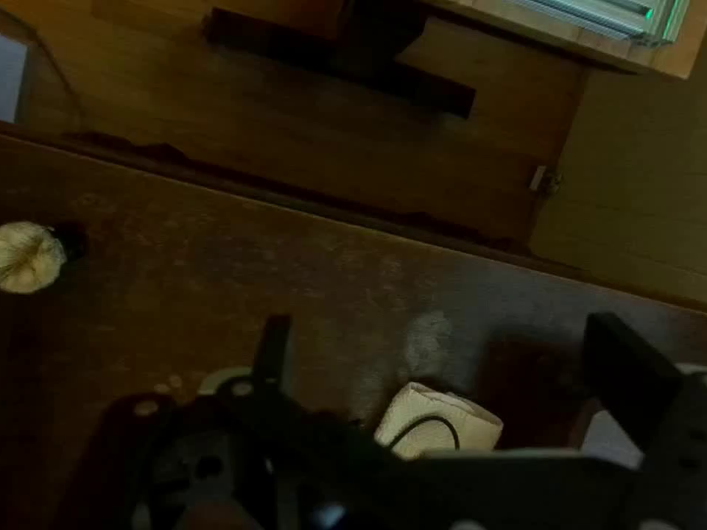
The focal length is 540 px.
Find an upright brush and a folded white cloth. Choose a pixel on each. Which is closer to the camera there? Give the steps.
Upright brush: pixel (26, 258), depth ≈ 42.0 cm
Folded white cloth: pixel (434, 435), depth ≈ 59.0 cm
Compare the depths: 42.0 < 59.0
Closer: upright brush
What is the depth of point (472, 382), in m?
0.606
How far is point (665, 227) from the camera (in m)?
1.074
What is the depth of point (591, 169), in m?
1.385
